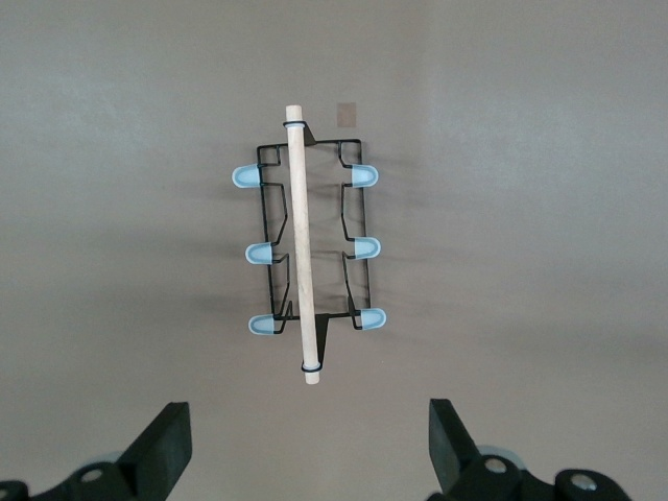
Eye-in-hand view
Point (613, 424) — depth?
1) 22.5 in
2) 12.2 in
1) 22.5 in
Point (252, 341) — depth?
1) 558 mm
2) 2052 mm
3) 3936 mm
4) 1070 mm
1) 558 mm
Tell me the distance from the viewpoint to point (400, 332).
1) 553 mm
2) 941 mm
1) 553 mm
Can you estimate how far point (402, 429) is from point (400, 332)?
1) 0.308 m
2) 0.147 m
2) 0.147 m
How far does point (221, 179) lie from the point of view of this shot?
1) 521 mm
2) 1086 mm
1) 521 mm
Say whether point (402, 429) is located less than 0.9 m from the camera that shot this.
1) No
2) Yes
2) Yes
